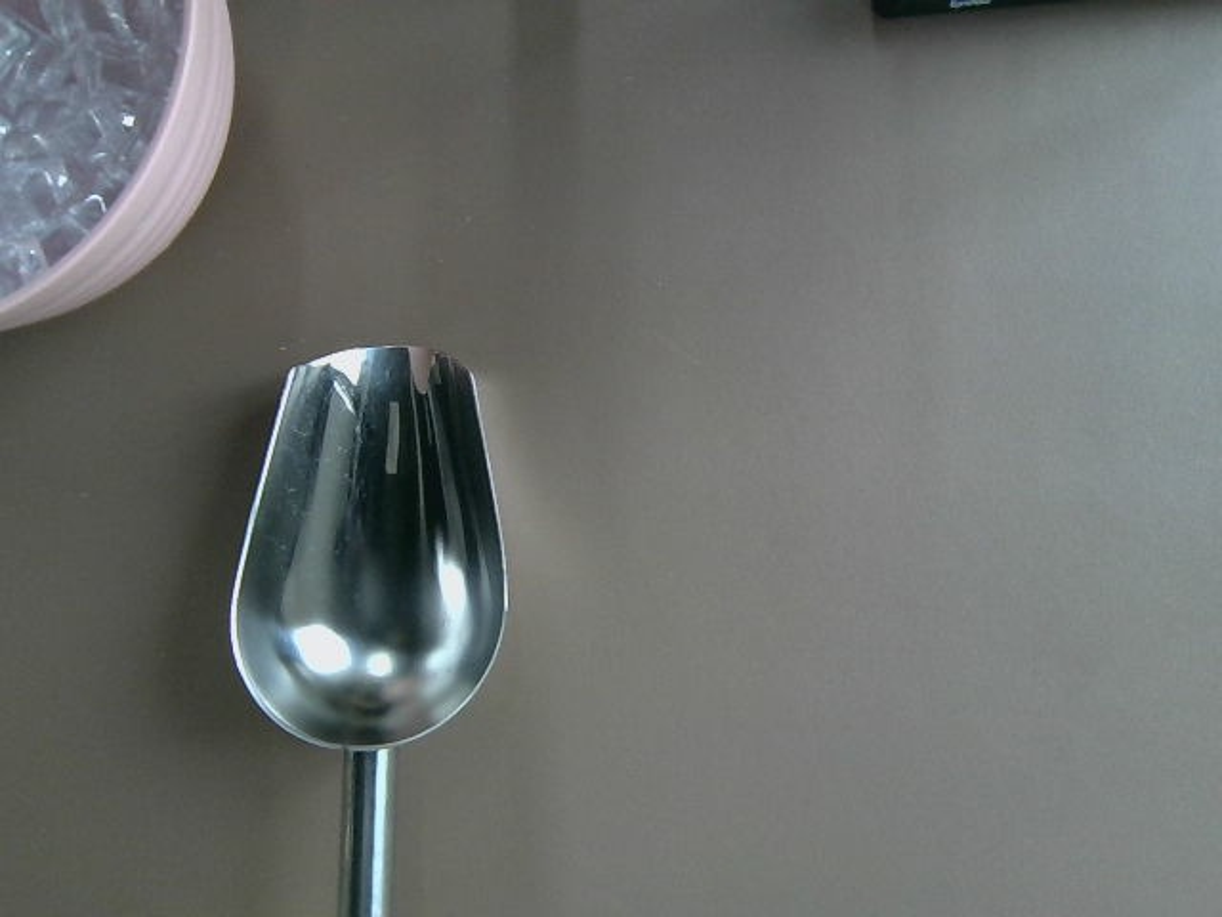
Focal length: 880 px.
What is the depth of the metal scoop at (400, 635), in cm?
31.1
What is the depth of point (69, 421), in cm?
35.3
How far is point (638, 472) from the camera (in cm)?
34.7
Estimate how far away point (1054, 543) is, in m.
0.343
